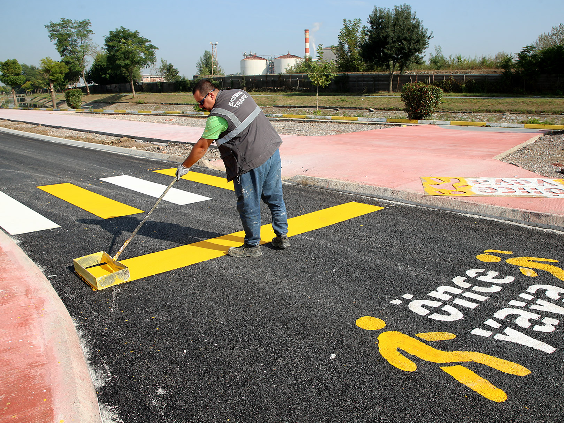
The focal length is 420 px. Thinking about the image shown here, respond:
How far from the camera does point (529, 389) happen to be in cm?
235

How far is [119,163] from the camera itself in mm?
10086

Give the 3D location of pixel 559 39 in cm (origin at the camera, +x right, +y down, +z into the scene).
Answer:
(3356, -2078, 4946)

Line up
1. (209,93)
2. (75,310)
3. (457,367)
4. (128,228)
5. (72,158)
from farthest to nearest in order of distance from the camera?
(72,158), (128,228), (209,93), (75,310), (457,367)

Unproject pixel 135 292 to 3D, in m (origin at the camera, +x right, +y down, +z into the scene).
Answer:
(-1.28, 0.71, 3.72)

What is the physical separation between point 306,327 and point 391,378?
77 cm

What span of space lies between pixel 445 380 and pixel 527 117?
23.2 m

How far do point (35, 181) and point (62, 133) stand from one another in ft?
32.9

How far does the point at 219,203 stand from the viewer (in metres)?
6.53

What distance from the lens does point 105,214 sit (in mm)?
6055

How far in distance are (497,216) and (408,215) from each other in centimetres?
115

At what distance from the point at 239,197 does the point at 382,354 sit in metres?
2.18

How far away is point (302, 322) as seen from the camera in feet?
10.3

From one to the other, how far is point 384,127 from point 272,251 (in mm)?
14247

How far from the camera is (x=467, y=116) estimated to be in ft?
76.5

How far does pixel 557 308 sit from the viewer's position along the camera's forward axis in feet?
10.4

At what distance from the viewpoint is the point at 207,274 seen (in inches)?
159

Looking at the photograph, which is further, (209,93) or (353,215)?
(353,215)

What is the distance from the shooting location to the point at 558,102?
2615cm

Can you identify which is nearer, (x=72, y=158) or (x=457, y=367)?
(x=457, y=367)

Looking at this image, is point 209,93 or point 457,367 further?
point 209,93

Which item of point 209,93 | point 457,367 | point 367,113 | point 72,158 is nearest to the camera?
point 457,367

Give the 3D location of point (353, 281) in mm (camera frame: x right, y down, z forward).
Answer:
(644, 629, 3761)
